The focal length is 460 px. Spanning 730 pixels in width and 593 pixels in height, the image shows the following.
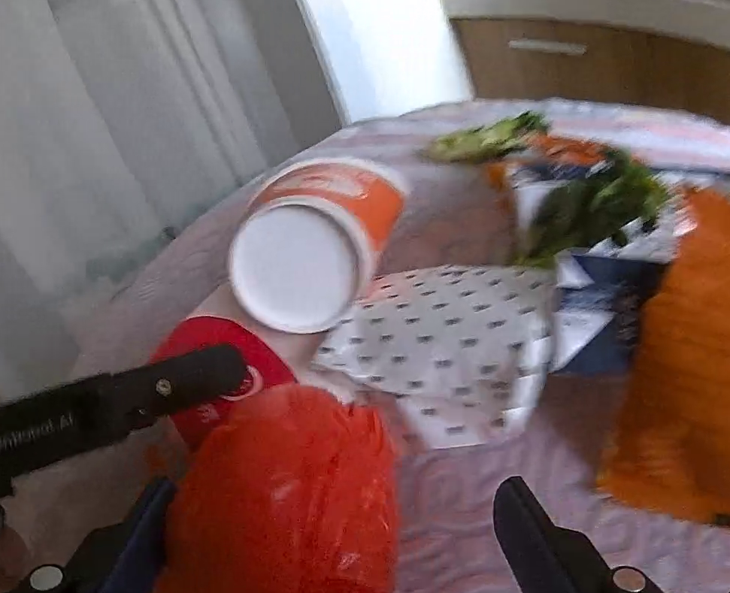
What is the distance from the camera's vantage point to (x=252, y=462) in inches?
3.67

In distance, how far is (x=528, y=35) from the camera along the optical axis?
1.890 ft

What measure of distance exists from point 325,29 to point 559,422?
2.196 ft

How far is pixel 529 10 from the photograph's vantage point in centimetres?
53.5

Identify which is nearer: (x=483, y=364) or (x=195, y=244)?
(x=483, y=364)

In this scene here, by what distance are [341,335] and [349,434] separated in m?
0.06

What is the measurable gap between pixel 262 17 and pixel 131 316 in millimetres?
745

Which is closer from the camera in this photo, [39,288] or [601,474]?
[601,474]

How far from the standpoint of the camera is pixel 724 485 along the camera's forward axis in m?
0.10

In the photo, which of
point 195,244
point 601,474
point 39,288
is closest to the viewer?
point 601,474

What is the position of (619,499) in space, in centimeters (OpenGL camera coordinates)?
(8.6, -6.3, -12.6)

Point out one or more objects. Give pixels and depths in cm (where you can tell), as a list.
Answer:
- dotted paper [455, 345]: 14.1 cm
- red plastic bag [297, 524]: 8.5 cm
- red cup [204, 334]
- orange cup [334, 216]: 16.2 cm

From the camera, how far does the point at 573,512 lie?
0.425 ft

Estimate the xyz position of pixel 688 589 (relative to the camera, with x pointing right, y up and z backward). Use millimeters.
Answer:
(104, -85, -96)

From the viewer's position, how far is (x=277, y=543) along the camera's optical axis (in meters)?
0.08

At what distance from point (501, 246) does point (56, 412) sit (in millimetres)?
214

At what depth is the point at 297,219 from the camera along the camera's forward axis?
16.1cm

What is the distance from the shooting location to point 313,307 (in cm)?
16.8
